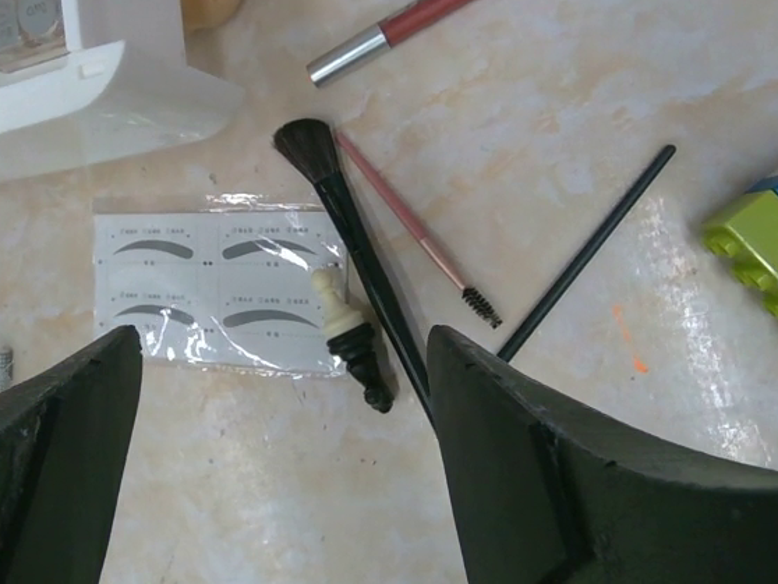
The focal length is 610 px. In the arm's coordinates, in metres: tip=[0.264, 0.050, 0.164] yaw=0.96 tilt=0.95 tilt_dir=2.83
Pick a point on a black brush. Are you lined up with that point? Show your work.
Black brush: at (306, 144)
Where the gripper would land if lowered vertically: (406, 304)
Offset right in the image ≈ -0.046 m
Offset up in the image ≈ 0.076 m
Image right, in the arm's axes = (cos(yaw), sin(yaw)) = (cos(0.96), sin(0.96)) = (0.574, 0.819)
Image up, in the arm's axes = (-sin(yaw), cos(yaw)) = (-0.819, 0.574)
Move = offset right × image right + offset up × image up = -0.046 × (0.574, 0.819) + 0.076 × (-0.819, 0.574) = (-0.089, 0.006) m
Goal = tip + move = (0.264, 0.050) + (-0.089, 0.006) = (0.175, 0.056) m
Distance to move = √((-0.089)² + 0.006²) = 0.089 m
Lined up (within 0.02 m)? 0.089 ≥ 0.02, so no
